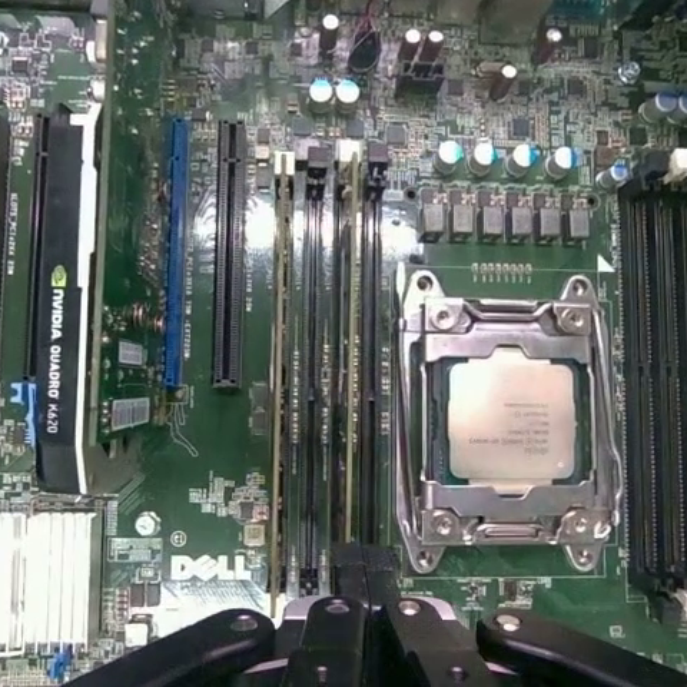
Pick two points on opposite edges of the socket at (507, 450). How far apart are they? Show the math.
True span ≈ 8.3 cm
Endpoints: (507, 546), (509, 300)
Span in pixels = √((509 - 507)² + (546 - 300)²) = 246 px
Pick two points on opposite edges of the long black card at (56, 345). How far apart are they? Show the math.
True span ≈ 8.5 cm
Endpoints: (56, 491), (58, 112)
Span in pixels = √((58 - 56)² + (491 - 112)²) = 379 px
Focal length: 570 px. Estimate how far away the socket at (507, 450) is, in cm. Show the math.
Depth = focal length · true span / span in pixels = 570 · 8.3 / 246 = 19.2 cm
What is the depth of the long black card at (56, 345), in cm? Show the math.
Depth = focal length · true span / span in pixels = 570 · 8.5 / 379 = 12.8 cm
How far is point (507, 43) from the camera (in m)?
0.207
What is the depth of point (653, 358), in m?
0.202
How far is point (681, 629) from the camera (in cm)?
19.5
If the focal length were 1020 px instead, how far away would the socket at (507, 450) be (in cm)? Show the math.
Depth = focal length · true span / span in pixels = 1020 · 8.3 / 246 = 34.4 cm
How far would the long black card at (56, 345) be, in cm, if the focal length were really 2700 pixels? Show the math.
Depth = focal length · true span / span in pixels = 2700 · 8.5 / 379 = 60.6 cm
